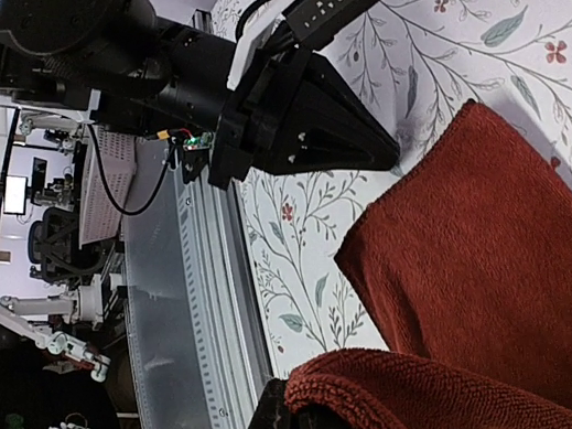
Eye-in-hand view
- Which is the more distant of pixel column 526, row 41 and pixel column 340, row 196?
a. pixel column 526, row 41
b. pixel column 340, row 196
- b.
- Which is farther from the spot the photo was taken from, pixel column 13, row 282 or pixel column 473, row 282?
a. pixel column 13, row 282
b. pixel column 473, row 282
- a.
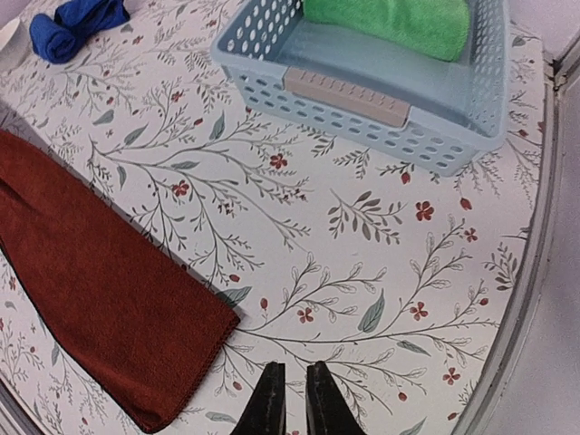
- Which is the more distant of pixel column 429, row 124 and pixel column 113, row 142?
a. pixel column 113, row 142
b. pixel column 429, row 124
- a.
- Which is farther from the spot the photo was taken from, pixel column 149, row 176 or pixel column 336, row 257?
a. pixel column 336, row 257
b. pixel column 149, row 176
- b.
